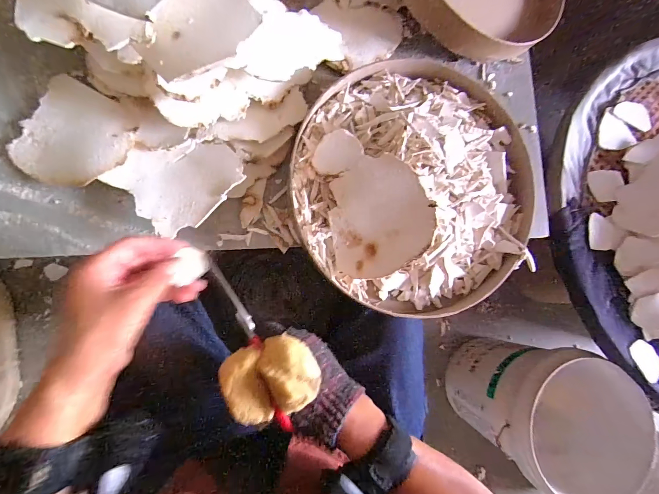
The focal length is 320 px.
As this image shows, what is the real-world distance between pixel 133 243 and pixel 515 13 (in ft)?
1.914

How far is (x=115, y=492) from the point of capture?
0.233 meters

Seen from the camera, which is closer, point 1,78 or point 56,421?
point 56,421

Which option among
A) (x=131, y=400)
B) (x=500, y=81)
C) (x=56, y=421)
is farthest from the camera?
(x=500, y=81)

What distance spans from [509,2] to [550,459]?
87.6cm

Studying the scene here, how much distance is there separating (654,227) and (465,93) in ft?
1.724

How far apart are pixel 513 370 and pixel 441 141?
57.2 cm

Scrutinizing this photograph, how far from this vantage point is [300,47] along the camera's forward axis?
0.354 meters

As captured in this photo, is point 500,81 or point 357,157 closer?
point 357,157

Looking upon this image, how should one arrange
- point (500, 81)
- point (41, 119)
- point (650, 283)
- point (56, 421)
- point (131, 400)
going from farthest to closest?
point (650, 283), point (500, 81), point (41, 119), point (131, 400), point (56, 421)

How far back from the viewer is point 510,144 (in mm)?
427

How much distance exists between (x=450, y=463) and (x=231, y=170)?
363 mm

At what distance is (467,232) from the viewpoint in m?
0.375

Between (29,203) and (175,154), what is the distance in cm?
16.4

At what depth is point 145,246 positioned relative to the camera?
28.6cm

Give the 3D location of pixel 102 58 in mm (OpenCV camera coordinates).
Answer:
(-231, -192, 323)

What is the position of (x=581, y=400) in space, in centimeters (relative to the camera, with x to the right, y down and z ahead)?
(54.8, 33.5, 69.0)

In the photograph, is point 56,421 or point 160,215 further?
point 160,215

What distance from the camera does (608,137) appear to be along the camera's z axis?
690 millimetres

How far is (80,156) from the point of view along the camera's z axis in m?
0.338

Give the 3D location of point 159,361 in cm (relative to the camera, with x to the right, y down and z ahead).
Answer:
(-18.8, 12.6, 35.2)

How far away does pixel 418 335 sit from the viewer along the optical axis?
442 mm

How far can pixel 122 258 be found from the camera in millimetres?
268
